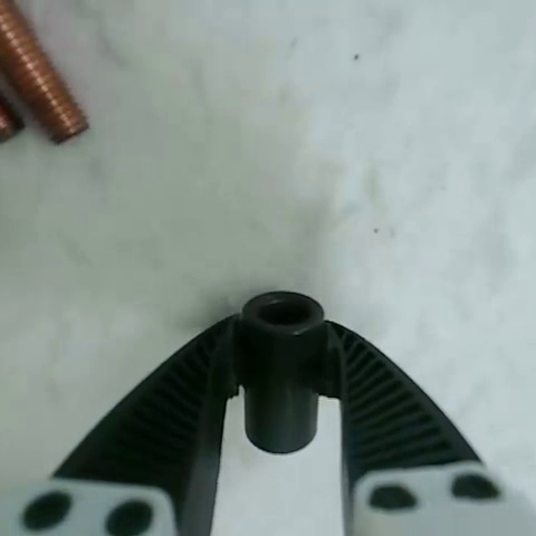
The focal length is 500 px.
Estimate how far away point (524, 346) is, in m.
0.141
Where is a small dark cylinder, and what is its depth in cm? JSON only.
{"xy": [280, 329], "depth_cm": 11.5}
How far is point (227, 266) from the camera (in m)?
0.131
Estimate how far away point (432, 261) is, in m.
0.133
